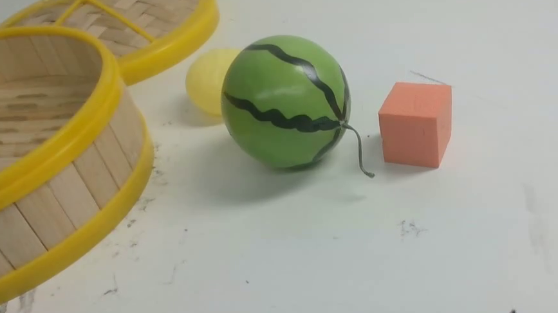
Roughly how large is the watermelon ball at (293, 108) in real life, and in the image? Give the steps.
Actual size ≈ 7.4 cm
Endpoints: (239, 54), (332, 148)
Apparent size = sqrt((332 - 239)^2 + (148 - 54)^2) = 132 px
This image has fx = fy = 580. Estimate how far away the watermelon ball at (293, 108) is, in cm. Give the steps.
Depth = focal length * actual size / apparent size = 580 * 7.4 / 132 = 32.5 cm
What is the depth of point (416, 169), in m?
0.349
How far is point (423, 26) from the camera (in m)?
0.481
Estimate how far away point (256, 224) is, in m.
0.334
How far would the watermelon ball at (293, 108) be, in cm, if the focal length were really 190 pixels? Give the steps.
Depth = focal length * actual size / apparent size = 190 * 7.4 / 132 = 10.7 cm
